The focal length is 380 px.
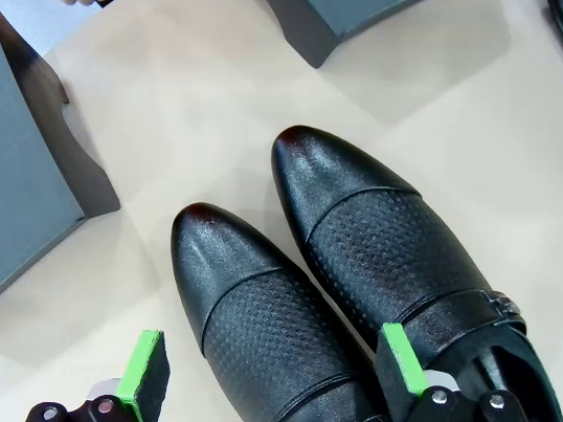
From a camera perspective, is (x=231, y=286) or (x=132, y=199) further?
(x=132, y=199)

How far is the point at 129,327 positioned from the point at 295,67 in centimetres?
23.1

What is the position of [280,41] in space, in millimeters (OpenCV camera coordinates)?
(0, -136, 284)

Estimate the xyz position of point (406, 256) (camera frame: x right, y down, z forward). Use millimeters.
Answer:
(64, 23, 186)

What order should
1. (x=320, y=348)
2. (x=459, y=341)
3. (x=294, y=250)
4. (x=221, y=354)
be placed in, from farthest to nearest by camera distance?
(x=294, y=250) → (x=221, y=354) → (x=320, y=348) → (x=459, y=341)

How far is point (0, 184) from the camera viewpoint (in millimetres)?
198

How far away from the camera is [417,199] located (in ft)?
0.710

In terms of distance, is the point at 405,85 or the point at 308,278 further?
the point at 405,85

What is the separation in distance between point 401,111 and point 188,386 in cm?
25.1

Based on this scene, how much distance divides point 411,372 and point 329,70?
233 mm

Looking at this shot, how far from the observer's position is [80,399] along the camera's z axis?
245 millimetres

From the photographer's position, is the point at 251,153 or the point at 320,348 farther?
the point at 251,153

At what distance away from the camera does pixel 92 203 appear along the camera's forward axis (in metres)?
0.230

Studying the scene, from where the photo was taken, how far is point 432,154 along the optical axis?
25.8cm

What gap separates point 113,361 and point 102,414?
0.619ft

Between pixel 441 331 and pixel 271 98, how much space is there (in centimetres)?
19.9

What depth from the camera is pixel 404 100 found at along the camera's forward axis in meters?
0.267

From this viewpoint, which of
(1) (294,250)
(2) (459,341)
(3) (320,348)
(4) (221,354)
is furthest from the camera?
(1) (294,250)

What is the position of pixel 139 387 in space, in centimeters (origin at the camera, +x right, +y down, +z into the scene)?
(-4.4, 5.4, 10.2)

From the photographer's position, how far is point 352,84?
27.2 cm

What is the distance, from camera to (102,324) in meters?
0.255

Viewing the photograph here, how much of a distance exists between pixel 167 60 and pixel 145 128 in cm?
6.3

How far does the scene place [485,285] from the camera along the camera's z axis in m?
0.176
